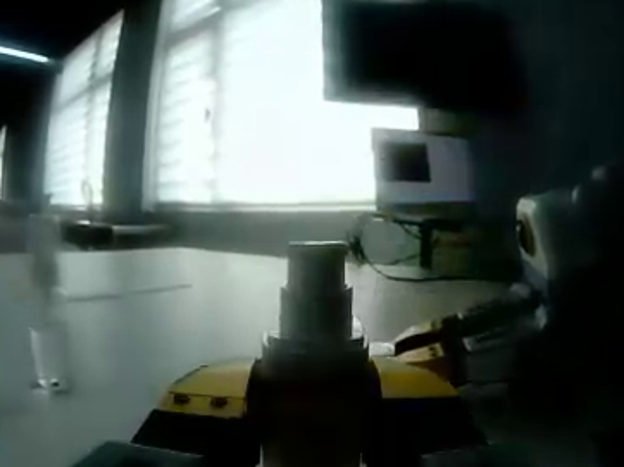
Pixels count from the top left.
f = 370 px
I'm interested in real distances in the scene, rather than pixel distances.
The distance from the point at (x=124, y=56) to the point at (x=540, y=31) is 2710 mm.
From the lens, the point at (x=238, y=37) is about 1769 mm away.
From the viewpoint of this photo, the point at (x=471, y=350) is 196 mm away.
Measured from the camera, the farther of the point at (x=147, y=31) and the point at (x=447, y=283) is the point at (x=147, y=31).
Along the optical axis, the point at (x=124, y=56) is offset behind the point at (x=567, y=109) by 1414 mm.
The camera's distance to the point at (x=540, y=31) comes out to 921 mm.
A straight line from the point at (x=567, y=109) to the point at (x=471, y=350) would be 1095 mm long.
